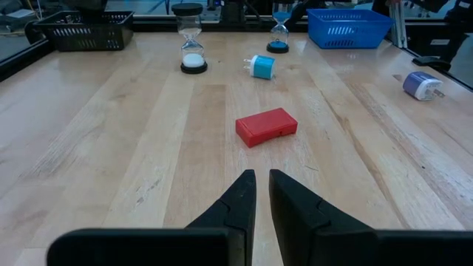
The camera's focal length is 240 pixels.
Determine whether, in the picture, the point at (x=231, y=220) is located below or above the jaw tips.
The point at (x=231, y=220) appears below the jaw tips in the picture.
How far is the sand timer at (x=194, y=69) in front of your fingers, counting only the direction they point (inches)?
12.2 inches more.
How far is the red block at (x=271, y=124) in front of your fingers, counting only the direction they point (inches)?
6.0 inches more.
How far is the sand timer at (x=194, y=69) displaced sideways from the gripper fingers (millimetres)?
83 millimetres to the left to line up with the sand timer at (x=194, y=69).
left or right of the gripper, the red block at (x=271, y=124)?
I'm going with right.
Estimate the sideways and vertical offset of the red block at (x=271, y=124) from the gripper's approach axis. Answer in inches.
The sideways and vertical offset from the gripper's axis to the red block at (x=271, y=124) is 1.0 inches to the right and 0.9 inches down.
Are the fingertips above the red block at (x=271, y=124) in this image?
No.
